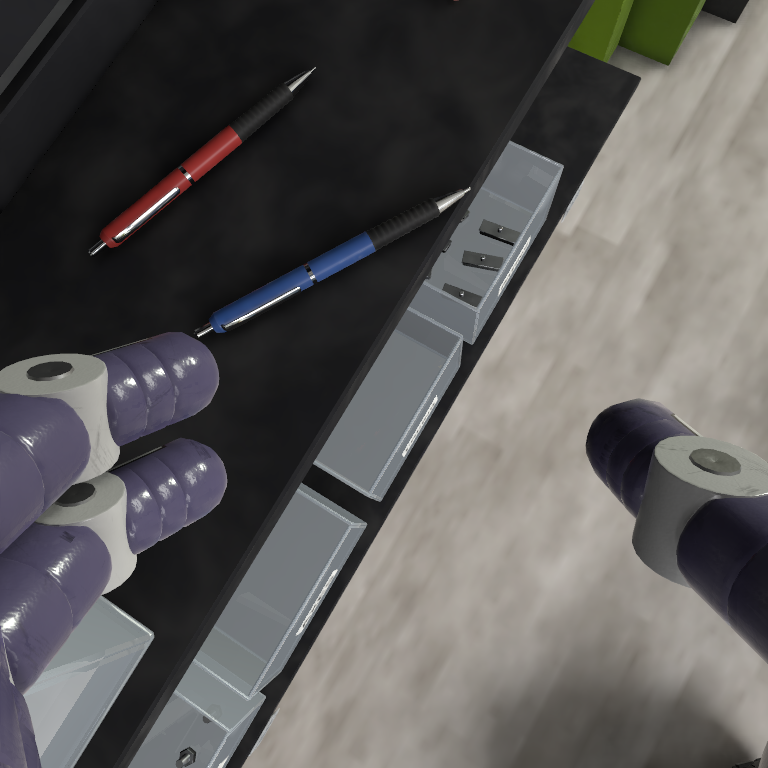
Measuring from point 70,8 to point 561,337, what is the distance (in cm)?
110.0

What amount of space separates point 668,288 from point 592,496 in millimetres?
448

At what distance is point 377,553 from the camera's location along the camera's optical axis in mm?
1217

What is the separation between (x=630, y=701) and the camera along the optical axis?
1123mm

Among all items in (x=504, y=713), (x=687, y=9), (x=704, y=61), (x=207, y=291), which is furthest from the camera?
(x=704, y=61)

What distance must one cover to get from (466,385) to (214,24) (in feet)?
3.262

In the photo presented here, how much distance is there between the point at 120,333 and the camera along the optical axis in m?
0.297

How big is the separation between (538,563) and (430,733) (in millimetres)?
359

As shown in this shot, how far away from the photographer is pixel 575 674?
1140 millimetres

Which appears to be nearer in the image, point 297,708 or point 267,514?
point 267,514

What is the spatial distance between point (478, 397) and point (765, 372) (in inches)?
21.68

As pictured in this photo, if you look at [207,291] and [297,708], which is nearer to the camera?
[207,291]

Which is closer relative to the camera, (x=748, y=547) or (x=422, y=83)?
(x=748, y=547)

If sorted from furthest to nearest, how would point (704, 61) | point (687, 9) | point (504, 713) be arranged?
point (704, 61)
point (687, 9)
point (504, 713)

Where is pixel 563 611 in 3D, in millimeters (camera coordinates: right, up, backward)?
(329, -416, -1165)

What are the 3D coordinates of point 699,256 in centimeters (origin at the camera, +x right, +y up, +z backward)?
(63.8, 25.8, -128.8)

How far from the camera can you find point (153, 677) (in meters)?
0.262

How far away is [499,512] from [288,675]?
22.83 inches

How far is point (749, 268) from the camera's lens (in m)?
1.273

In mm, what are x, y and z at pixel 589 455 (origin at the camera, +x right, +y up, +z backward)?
(40, -14, -124)

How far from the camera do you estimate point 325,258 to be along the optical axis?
285mm

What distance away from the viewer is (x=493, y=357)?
4.200 feet

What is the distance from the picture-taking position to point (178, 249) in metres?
0.304
